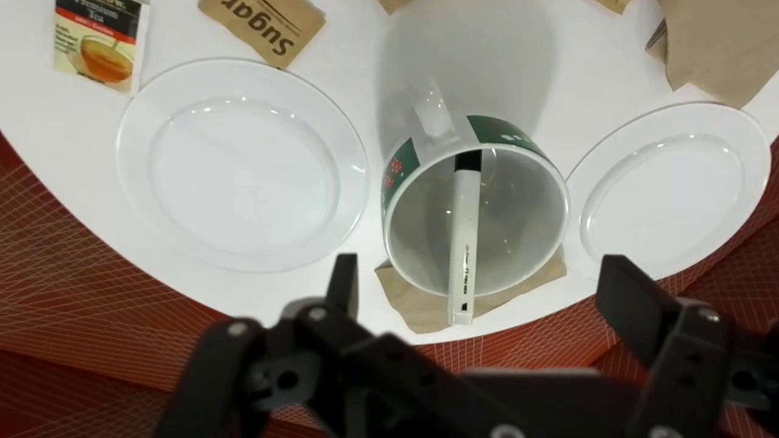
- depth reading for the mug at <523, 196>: 318 mm
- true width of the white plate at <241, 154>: 182 mm
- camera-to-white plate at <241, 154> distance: 328 mm
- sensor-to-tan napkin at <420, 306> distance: 435 mm
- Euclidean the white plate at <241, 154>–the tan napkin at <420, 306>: 219 mm
